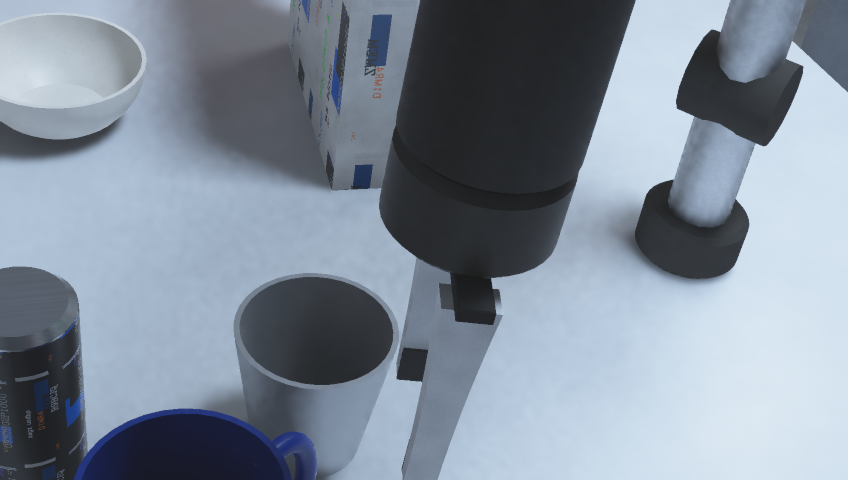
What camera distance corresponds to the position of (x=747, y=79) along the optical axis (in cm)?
75.5

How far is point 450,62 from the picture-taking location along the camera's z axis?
0.387 m

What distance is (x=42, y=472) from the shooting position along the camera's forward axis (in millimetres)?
598

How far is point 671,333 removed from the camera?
0.799 m

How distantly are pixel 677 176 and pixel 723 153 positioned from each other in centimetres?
4.4

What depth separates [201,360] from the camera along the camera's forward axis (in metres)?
0.731

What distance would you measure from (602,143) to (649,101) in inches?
3.05

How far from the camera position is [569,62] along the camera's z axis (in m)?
0.379

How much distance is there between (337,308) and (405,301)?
11.2 centimetres

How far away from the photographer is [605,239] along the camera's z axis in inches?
33.93

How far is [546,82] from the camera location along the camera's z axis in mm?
382

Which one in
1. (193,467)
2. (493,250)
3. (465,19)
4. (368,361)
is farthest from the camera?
(368,361)

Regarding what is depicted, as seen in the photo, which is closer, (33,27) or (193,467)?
(193,467)

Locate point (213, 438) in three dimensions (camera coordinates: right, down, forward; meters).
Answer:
(-0.092, 0.087, 0.561)

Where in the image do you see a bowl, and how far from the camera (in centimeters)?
(67, 74), 91.1 centimeters

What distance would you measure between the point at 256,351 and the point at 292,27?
37.0 centimetres

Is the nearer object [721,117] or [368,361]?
[368,361]

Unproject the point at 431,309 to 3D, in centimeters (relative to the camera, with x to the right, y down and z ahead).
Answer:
(0.3, 2.8, 51.5)
